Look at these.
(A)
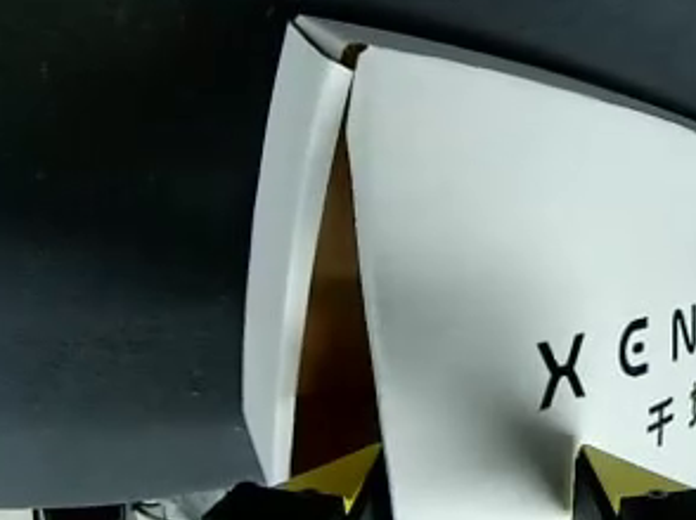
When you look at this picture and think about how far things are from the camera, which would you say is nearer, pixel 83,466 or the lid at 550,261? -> lid at 550,261
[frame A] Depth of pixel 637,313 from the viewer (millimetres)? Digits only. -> 126
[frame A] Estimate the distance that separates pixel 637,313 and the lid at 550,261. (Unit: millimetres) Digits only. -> 42
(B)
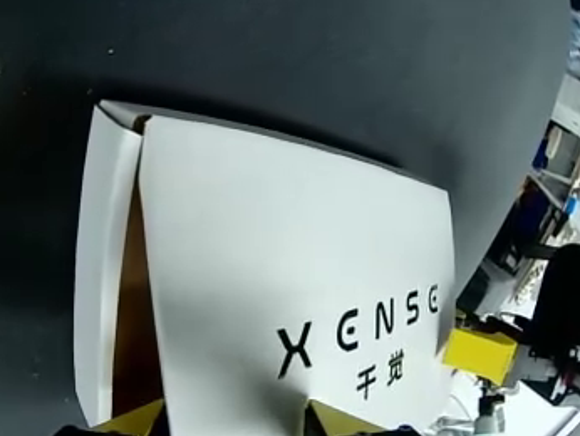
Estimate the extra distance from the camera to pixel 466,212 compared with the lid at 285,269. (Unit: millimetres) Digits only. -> 283
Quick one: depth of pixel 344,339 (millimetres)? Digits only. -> 127
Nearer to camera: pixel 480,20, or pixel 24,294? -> pixel 24,294
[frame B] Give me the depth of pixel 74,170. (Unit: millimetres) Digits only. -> 103
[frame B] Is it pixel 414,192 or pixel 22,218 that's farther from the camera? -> pixel 414,192
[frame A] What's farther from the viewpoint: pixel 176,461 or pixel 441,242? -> pixel 176,461
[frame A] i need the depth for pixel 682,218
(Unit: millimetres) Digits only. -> 136
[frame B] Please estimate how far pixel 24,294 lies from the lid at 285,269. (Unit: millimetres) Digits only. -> 102
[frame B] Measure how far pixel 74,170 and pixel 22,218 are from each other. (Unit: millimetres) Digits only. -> 25
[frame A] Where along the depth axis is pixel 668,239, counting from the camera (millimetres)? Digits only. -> 133
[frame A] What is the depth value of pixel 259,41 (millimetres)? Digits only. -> 113
